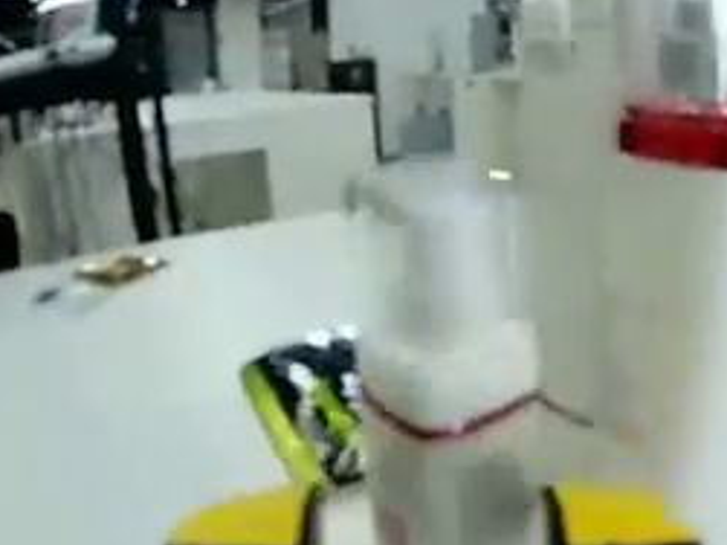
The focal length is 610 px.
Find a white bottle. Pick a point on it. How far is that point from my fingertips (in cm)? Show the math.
Where the fingertips would meet: at (483, 469), depth ≈ 12.8 cm
White bottle: at (447, 358), depth ≈ 8.9 cm
Ahead = object depth − fingertip depth = 8.9 − 12.8 = -3.9 cm
Right of the fingertips ≈ -0.9 cm
Down from the fingertips ≈ -3.5 cm
Distance = √(ahead² + right² + down²) = √((-3.9)² + (-0.9)² + (-3.5)²) = 5.3 cm
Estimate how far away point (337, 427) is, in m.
0.225
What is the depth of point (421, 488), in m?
0.097
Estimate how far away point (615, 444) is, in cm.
13.6
